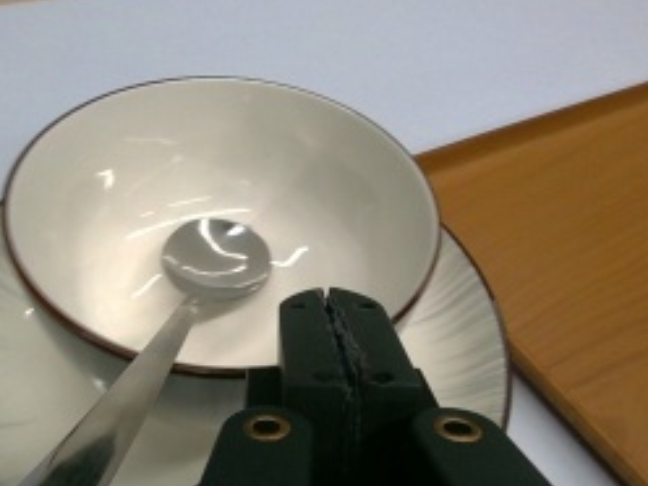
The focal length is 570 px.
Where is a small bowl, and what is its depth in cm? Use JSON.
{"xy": [244, 150], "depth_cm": 19.4}
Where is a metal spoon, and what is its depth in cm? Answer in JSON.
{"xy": [218, 267], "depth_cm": 18.1}
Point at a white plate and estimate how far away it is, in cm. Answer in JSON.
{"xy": [14, 374], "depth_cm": 18.0}
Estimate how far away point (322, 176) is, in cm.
19.0
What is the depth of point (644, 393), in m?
0.213
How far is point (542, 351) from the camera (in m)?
0.221
